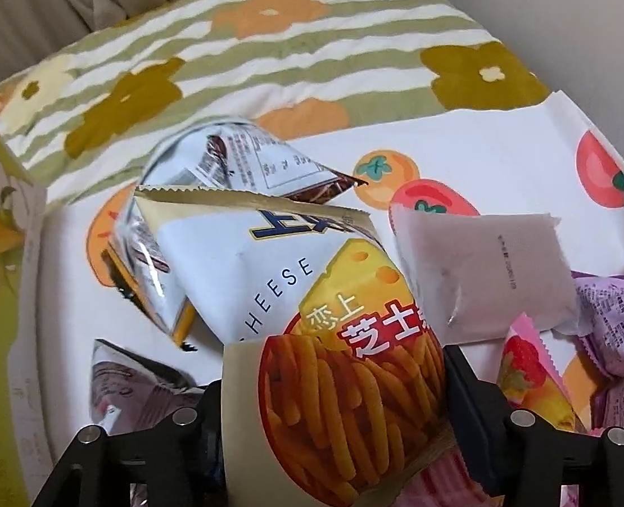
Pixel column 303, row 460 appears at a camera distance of 72 mm.
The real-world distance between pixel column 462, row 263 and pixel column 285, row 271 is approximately 96 mm.
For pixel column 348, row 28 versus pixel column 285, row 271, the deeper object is pixel column 348, row 28.
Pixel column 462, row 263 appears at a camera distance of 155 mm.
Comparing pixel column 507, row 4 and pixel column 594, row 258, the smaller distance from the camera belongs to pixel column 594, row 258.
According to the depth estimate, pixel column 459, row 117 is 246 mm from the camera.
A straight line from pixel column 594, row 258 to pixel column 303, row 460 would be 226 mm long.
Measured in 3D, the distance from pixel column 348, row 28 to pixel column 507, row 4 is 450 mm.
